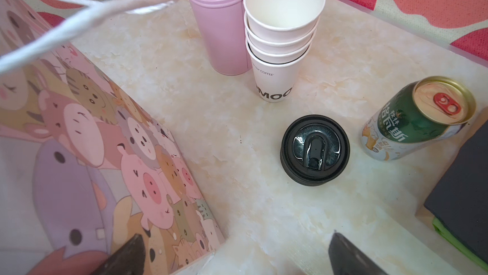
(1) my fingertips and the green can at (420, 117): how far apart? Roughly is fine.
Solution: 228 mm.
